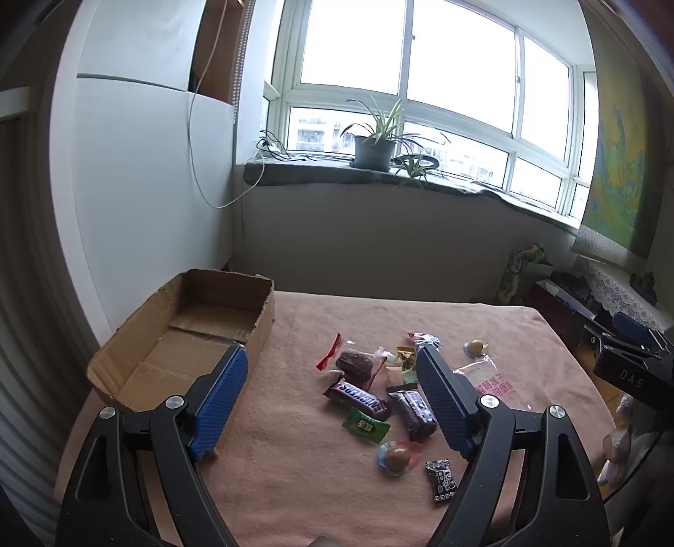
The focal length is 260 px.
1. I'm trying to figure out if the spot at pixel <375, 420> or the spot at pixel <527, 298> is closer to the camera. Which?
the spot at pixel <375, 420>
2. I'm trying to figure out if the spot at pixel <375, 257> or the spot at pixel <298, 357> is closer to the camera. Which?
the spot at pixel <298, 357>
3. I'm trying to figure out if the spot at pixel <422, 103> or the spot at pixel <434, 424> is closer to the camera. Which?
the spot at pixel <434, 424>
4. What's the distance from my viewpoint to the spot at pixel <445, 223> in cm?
about 84.5cm
